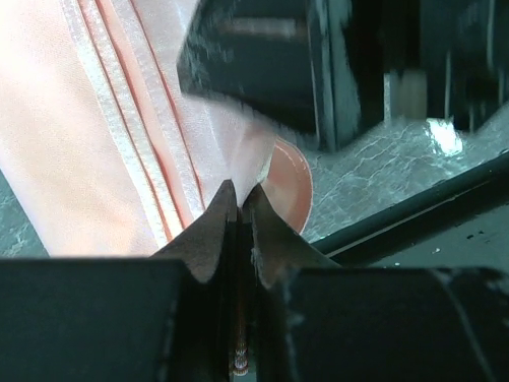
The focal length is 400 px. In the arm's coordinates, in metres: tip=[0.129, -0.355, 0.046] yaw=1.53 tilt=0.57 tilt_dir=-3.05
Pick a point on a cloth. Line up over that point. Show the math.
Cloth: pixel (55, 1)
Going straight down, the gripper lands at: (246, 165)
Error right in the picture ≈ -0.081 m
Error up in the picture ≈ 0.068 m
Picture right, in the arm's axes = (cos(yaw), sin(yaw)) = (cos(1.53), sin(1.53)) = (0.041, 0.999)
Picture up, in the arm's axes = (-sin(yaw), cos(yaw)) = (-0.999, 0.041)
Move = error right × picture right + error up × picture up = -0.081 × (0.041, 0.999) + 0.068 × (-0.999, 0.041) = (-0.071, -0.078) m
Goal = tip + move = (0.129, -0.355) + (-0.071, -0.078) = (0.058, -0.433) m
Distance to move = √((-0.071)² + (-0.078)²) = 0.105 m
Lined up already (within 0.02 m)? 0.105 ≥ 0.02, so no
